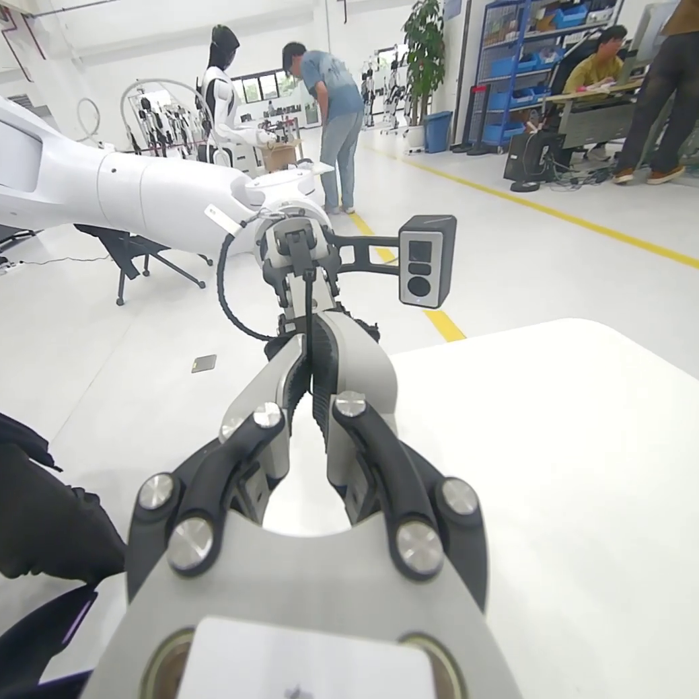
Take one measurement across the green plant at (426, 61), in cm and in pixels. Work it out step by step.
Real span ≈ 48.3 cm
Opposite edges: (407, 63), (444, 61)
Apparent span = √((444 − 407)² + (63 − 61)²) = 37 px
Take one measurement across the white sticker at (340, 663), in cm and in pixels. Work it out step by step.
Real span ≈ 3.5 cm
Opposite edges: (187, 663), (429, 663)
Apparent span = 429 − 187 = 242 px
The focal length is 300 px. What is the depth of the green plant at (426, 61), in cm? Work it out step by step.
Depth = focal length × real span / apparent span = 300 × 48.3 / 37 = 391.6 cm
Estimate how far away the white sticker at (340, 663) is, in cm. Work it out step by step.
Depth = focal length × real span / apparent span = 300 × 3.5 / 242 = 4.3 cm
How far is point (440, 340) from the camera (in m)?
1.472
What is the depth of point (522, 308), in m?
1.578
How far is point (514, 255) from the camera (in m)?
2.005
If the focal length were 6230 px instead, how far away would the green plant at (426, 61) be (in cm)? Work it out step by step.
Depth = focal length × real span / apparent span = 6230 × 48.3 / 37 = 8132.7 cm
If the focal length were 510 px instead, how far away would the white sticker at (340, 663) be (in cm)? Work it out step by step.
Depth = focal length × real span / apparent span = 510 × 3.5 / 242 = 7.4 cm
